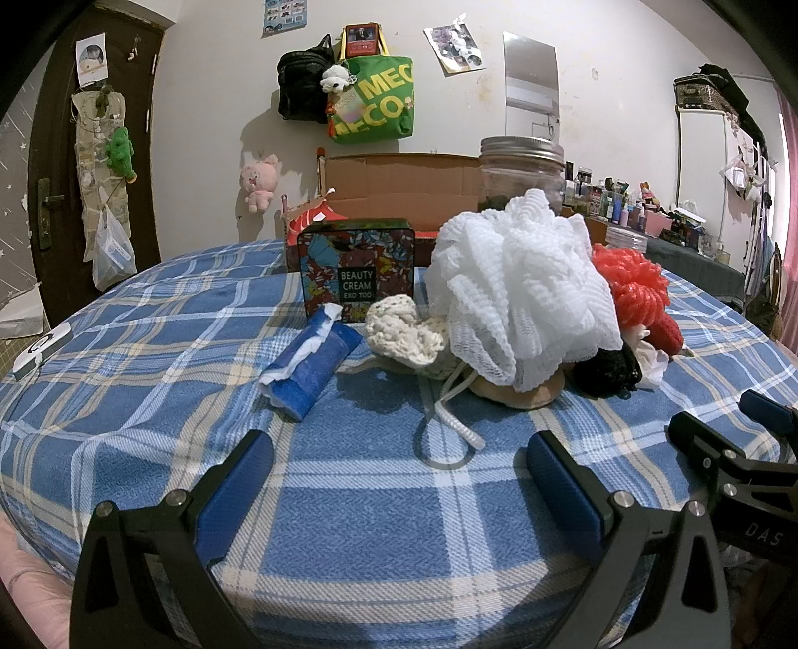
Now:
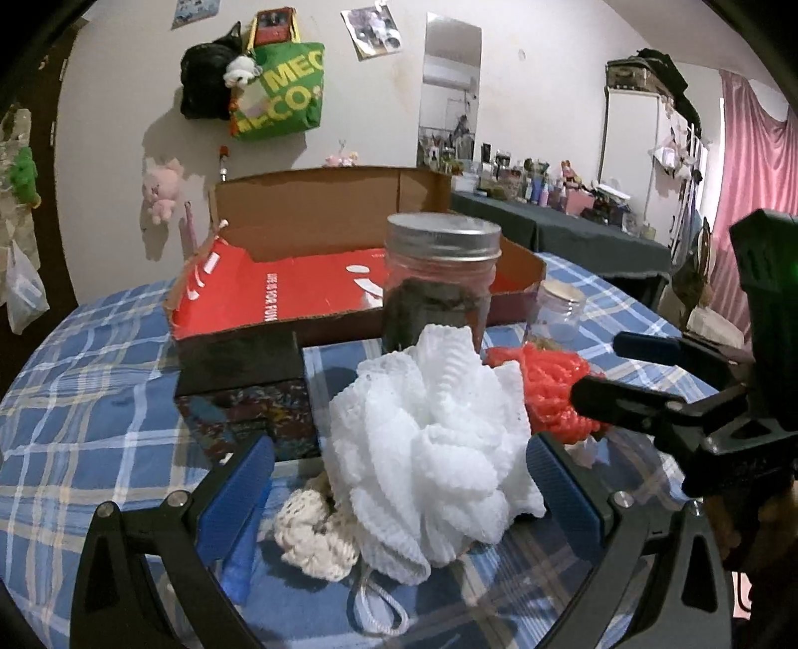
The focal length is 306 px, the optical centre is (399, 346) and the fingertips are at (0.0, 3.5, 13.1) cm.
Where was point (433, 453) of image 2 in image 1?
[521, 239]
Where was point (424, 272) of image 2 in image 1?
[507, 168]
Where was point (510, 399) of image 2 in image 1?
[579, 238]
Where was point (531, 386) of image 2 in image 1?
[599, 260]
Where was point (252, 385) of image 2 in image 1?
[370, 229]
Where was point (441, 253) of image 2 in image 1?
[520, 151]
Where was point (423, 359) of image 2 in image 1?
[509, 210]
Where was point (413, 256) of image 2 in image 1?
[498, 154]
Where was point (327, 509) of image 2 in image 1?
[420, 319]
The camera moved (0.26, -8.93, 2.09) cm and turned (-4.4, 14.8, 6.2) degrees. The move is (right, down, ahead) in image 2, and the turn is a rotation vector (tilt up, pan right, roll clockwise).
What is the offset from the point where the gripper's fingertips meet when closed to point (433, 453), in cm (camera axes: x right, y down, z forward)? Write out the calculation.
Same point in image 1: (521, 239)
Lens distortion: too large to triangulate
Estimated depth ≈ 9.3 cm
Right of the camera ≈ 1.1 cm
Down from the camera ≈ 3.4 cm
From the fingertips = (right, down, depth) - fingertips = (1.1, 3.4, 9.3) - (0.0, 3.5, 13.1) = (1.1, -0.1, -3.8) cm
Between the fingers? maybe
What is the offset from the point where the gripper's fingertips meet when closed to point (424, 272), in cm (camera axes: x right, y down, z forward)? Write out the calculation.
Same point in image 1: (507, 168)
Lens distortion: too large to triangulate
Estimated depth ≈ 12.9 cm
Right of the camera = (x - centre x) × depth / focal length = (424 - 399) × 12.9 / 306 = 1.1 cm
Down from the camera = (y - centre y) × depth / focal length = (272 - 346) × 12.9 / 306 = -3.1 cm
From the fingertips = (right, down, depth) - fingertips = (1.1, -3.1, 12.9) - (0.0, 3.5, 13.1) = (1.1, -6.6, -0.2) cm
Between the fingers? no
